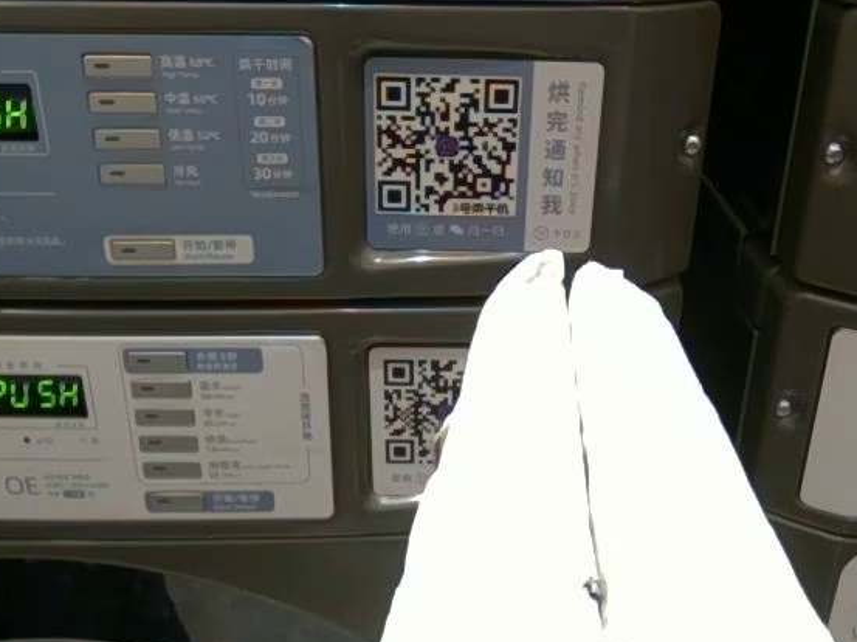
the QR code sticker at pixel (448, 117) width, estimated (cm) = 6.2
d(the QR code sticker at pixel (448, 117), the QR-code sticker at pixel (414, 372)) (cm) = 12.4
